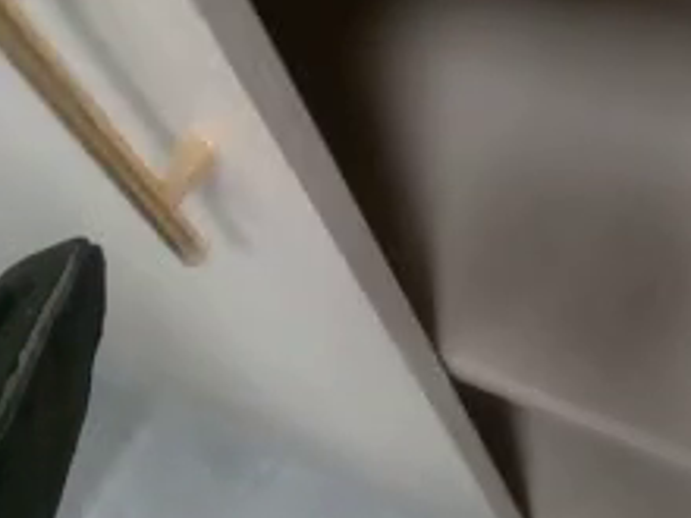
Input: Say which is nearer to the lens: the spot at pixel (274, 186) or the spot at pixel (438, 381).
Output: the spot at pixel (274, 186)
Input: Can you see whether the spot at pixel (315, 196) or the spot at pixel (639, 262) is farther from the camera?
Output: the spot at pixel (639, 262)
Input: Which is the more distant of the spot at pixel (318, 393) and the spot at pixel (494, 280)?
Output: the spot at pixel (318, 393)
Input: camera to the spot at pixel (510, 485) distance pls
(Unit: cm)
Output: around 70.3 cm
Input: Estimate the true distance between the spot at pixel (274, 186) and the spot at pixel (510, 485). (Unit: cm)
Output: around 41.6 cm
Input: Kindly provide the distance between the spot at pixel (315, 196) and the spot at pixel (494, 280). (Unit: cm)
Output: around 15.2 cm
